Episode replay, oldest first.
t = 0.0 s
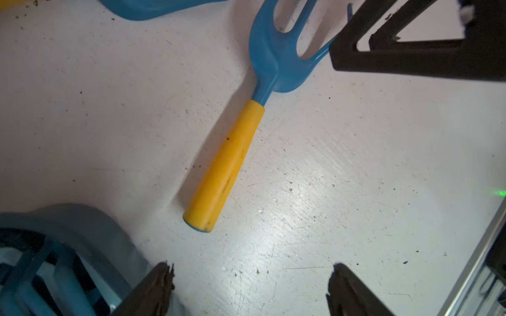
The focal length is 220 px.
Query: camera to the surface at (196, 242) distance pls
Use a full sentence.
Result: The surface at (196, 242) sits 18.5 centimetres from the camera.
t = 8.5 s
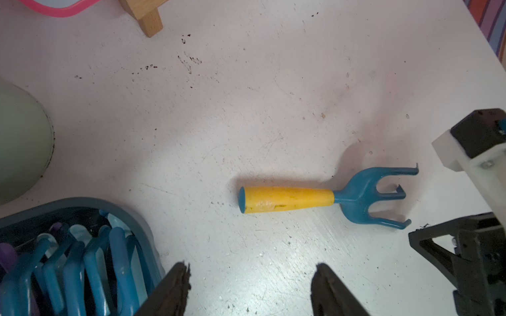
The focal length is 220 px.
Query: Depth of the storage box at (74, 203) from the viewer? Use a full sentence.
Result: Relative to the camera, the storage box at (74, 203) sits at a depth of 14.4 centimetres.
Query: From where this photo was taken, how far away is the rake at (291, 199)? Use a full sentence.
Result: The z-distance from the camera to the rake at (291, 199) is 22.9 centimetres.
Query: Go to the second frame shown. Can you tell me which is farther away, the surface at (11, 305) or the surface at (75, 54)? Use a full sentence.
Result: From the camera's viewpoint, the farther of the surface at (11, 305) and the surface at (75, 54) is the surface at (75, 54).
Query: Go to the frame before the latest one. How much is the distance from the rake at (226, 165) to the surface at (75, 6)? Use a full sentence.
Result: The estimated distance from the surface at (75, 6) to the rake at (226, 165) is 14.8 centimetres.
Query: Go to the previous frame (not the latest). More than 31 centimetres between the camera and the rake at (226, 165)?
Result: no
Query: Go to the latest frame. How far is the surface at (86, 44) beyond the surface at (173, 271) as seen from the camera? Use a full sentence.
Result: From the camera, the surface at (86, 44) is more distant than the surface at (173, 271) by 12.2 centimetres.
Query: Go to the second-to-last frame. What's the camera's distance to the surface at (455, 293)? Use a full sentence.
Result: From where the picture was taken, the surface at (455, 293) is about 27.2 centimetres away.
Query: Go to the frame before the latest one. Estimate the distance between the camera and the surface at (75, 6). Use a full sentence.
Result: The distance between the lens and the surface at (75, 6) is 14.9 centimetres.
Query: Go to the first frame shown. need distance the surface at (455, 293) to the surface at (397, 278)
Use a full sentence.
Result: Between the surface at (455, 293) and the surface at (397, 278), the distance is 9.1 centimetres.
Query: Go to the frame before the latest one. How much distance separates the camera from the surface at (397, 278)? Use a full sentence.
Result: The picture puts the surface at (397, 278) at a depth of 24.7 centimetres.
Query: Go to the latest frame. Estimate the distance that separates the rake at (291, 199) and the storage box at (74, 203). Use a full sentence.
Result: As the crow flies, the rake at (291, 199) to the storage box at (74, 203) is 17.8 centimetres.
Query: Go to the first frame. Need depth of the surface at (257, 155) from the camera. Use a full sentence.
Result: The picture puts the surface at (257, 155) at a depth of 19.2 centimetres.
